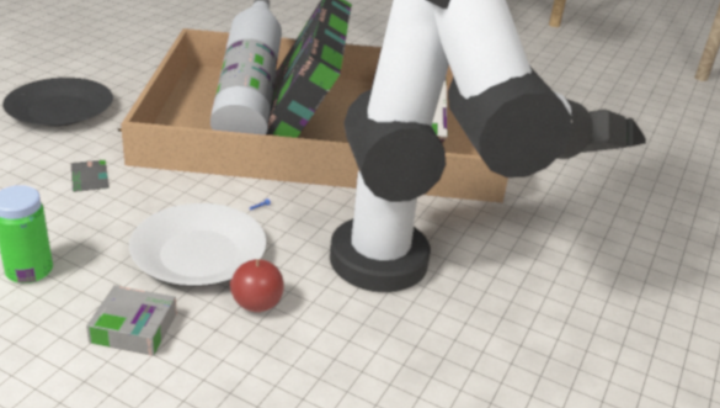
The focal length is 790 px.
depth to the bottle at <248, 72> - 1.23 metres
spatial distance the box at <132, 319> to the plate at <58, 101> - 0.63 metres
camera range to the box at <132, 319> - 0.91 metres
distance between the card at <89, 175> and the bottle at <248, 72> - 0.29 metres
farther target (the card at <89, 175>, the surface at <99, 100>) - the surface at <99, 100>
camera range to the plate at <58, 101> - 1.39 metres
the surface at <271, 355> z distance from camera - 0.93 metres
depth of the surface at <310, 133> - 1.37 metres
